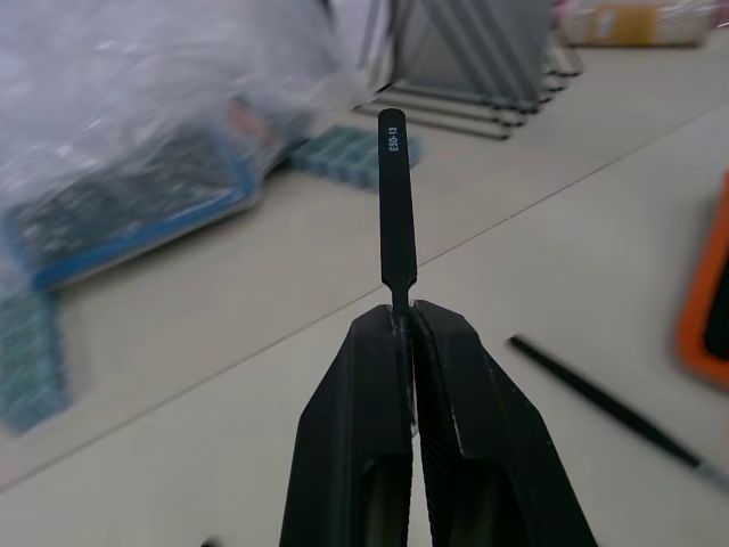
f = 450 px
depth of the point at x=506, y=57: 394 millimeters.
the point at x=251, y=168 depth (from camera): 349 millimeters.
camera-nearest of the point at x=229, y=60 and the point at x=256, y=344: The point at x=256, y=344.
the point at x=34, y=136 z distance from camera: 270 millimeters.
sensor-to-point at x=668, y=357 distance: 210 millimeters.
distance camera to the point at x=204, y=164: 326 millimeters.
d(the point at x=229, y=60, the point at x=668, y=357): 338 millimeters.
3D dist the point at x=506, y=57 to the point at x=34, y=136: 366 millimeters.
